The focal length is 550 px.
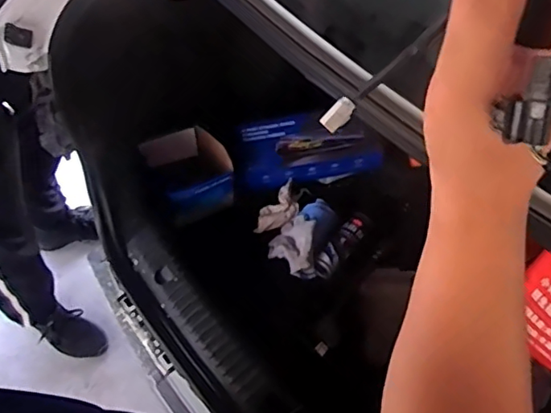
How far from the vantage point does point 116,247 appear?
1009mm

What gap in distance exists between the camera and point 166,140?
1212 mm

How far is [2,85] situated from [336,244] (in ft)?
2.25

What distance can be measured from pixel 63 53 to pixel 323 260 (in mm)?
614

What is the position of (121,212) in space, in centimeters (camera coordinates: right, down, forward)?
(-28.7, 1.1, 101.7)

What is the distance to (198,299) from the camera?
0.96 m

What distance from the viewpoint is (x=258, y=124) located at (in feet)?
4.17

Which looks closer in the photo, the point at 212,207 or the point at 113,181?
the point at 113,181

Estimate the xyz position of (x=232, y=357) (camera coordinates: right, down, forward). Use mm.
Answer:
(-71, 252, 909)

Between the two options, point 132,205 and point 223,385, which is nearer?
point 223,385

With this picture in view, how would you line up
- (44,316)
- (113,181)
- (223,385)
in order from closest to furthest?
(223,385)
(113,181)
(44,316)

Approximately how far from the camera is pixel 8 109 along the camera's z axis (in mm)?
1007

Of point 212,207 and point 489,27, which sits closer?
point 489,27

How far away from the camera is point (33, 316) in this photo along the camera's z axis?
5.272 feet

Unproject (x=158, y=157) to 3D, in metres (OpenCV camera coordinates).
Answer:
(-0.264, -0.111, 1.230)

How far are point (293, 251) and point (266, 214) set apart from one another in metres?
0.14

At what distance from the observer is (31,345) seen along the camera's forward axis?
5.509ft

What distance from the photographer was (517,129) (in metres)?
0.21

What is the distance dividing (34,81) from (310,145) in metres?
0.58

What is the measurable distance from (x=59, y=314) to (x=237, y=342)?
35.72 inches

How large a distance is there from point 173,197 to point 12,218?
37.4 cm

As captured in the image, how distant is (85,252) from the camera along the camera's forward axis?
1.87 metres

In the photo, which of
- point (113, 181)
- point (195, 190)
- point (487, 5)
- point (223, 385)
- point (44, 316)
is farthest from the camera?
point (44, 316)
